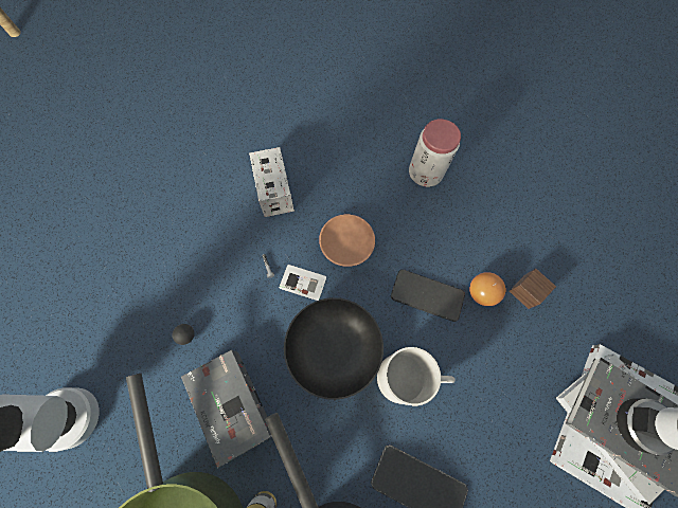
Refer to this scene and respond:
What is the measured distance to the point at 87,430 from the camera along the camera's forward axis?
0.687m

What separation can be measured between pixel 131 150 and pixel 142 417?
606mm

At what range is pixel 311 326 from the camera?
0.769 m

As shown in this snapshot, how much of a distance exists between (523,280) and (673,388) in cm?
33.1

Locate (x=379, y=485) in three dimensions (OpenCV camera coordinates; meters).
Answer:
(0.071, 0.403, 0.683)

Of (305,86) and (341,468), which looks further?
(305,86)

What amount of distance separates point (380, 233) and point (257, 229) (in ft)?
0.874

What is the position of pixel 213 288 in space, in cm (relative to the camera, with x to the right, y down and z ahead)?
(-25.7, 7.0, 80.3)

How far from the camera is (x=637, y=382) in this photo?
693mm

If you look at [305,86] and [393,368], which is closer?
[393,368]

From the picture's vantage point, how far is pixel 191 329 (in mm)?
746

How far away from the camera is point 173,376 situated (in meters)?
0.744

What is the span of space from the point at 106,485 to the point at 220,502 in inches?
9.41

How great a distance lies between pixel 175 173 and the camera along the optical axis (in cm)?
89.0

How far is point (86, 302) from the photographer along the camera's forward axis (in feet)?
2.585

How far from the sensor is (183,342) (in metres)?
0.737
